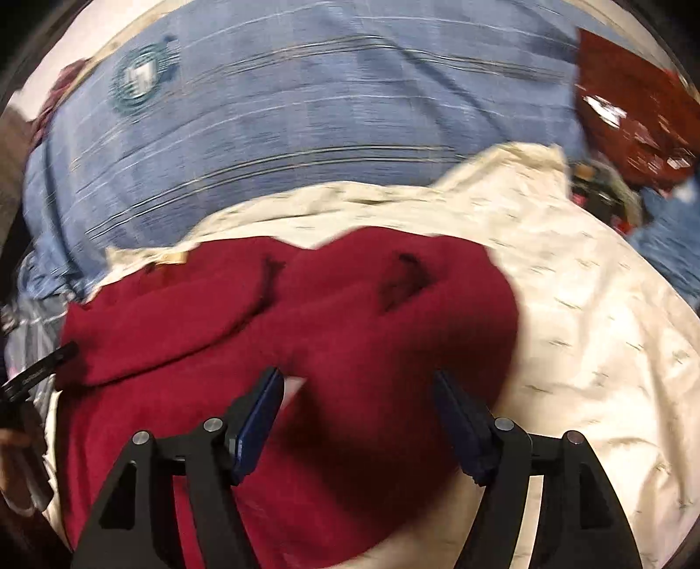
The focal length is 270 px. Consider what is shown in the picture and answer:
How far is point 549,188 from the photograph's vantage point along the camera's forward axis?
0.27m

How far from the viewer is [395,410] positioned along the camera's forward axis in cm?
11.3

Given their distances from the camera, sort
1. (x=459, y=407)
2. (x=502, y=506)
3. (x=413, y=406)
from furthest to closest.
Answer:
1. (x=413, y=406)
2. (x=459, y=407)
3. (x=502, y=506)

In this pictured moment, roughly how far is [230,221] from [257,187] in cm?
5.6

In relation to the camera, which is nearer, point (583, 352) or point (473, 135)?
point (583, 352)

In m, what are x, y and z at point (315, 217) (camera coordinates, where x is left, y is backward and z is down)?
(0.047, -0.305, -0.096)

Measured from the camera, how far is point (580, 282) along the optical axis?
0.17 m

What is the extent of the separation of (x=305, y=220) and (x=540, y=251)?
0.26 metres

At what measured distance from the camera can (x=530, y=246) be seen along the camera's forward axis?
21.6 cm

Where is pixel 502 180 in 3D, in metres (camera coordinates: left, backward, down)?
(-0.175, -0.265, -0.141)

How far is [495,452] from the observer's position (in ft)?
0.20

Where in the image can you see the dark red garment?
[306,333]

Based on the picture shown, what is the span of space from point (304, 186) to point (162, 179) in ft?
0.70

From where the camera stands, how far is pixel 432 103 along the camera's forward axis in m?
0.24

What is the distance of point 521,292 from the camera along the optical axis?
0.18 meters

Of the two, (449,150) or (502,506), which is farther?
(449,150)

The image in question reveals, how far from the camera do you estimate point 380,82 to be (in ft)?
0.77

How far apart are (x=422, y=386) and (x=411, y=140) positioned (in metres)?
0.28
